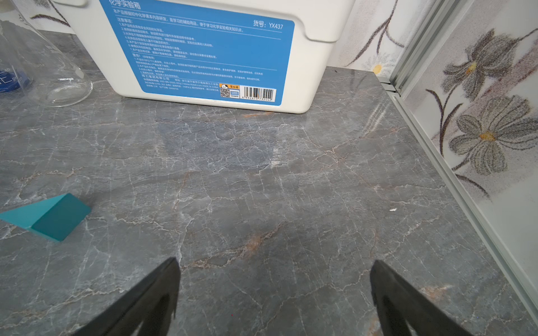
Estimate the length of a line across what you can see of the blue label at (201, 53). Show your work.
Physical size ≈ 18.2 cm
Edge pixels: (119, 41), (287, 67)
Size in the image = √((287 - 119)² + (67 - 41)²) = 170 px
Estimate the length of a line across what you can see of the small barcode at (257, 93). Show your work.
Physical size ≈ 4.5 cm
Edge pixels: (240, 92), (275, 95)
Size in the image = √((275 - 240)² + (95 - 92)²) = 35 px
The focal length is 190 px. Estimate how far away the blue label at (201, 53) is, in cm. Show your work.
Depth = focal length · physical size / size in the image = 190 · 18.2 / 170 = 20.3 cm
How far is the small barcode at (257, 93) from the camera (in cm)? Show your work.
Depth = focal length · physical size / size in the image = 190 · 4.5 / 35 = 24.4 cm
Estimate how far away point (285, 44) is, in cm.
20.5
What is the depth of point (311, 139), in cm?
26.1
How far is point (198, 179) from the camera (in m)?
0.203
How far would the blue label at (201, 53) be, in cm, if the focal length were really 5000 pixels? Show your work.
Depth = focal length · physical size / size in the image = 5000 · 18.2 / 170 = 535.3 cm
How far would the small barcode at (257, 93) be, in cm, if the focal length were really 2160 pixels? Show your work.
Depth = focal length · physical size / size in the image = 2160 · 4.5 / 35 = 277.7 cm
